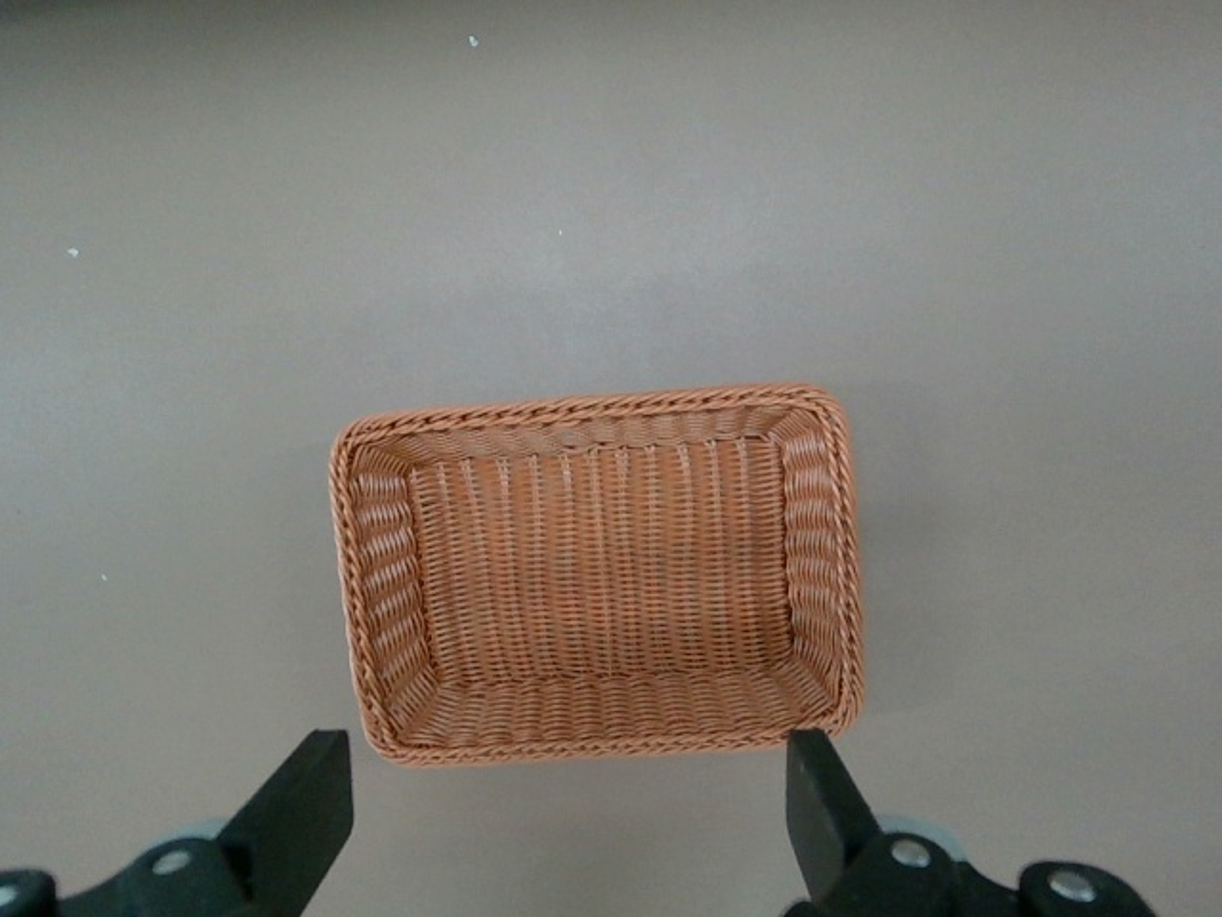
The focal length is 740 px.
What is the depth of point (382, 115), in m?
0.53
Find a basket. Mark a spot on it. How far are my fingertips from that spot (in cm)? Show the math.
Where the fingertips would meet: at (570, 746), depth: about 16.4 cm
Basket: at (594, 725), depth: about 50.5 cm
Forward = object depth - fingertip depth = 50.5 - 16.4 = 34.1 cm
Right of the fingertips: about -0.5 cm
Down from the fingertips: about 11.4 cm
Total distance = sqrt(forward^2 + right^2 + down^2) = sqrt(34.1^2 + (-0.5)^2 + 11.4^2) = 36.0 cm
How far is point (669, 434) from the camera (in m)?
0.53
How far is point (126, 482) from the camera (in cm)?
55.8
